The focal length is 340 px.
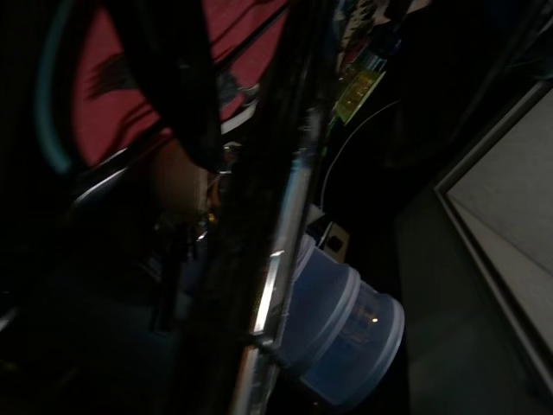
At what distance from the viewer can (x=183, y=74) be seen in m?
0.07

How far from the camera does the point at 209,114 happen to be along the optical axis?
0.09m
